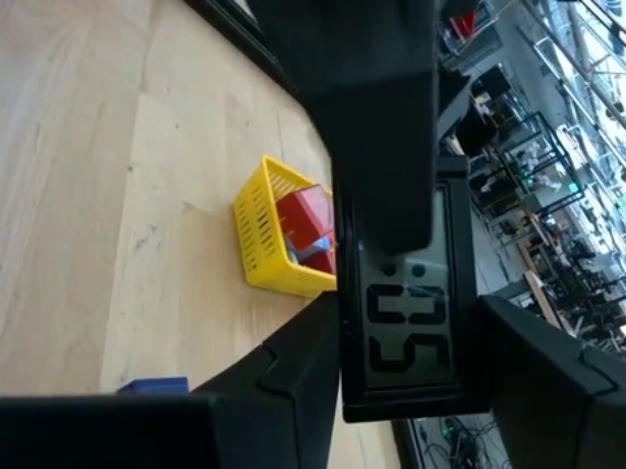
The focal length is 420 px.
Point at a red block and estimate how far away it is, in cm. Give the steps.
Location: (304, 207)
Edges: (292, 193), (319, 237)
Apparent size = √((319 - 292)² + (237 - 193)²) = 52 px
Actual size ≈ 4.3 cm
Distance = focal length · actual size / apparent size = 420 · 4.3 / 52 = 34.7 cm
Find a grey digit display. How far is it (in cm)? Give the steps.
Location: (406, 280)
Edges: (361, 291), (448, 287)
Apparent size = √((448 - 361)² + (291 - 287)²) = 87 px
Actual size ≈ 2.1 cm
Distance = focal length · actual size / apparent size = 420 · 2.1 / 87 = 10.1 cm
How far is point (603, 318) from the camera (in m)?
3.112
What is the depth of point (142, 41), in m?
0.395
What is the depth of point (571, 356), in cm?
6.9
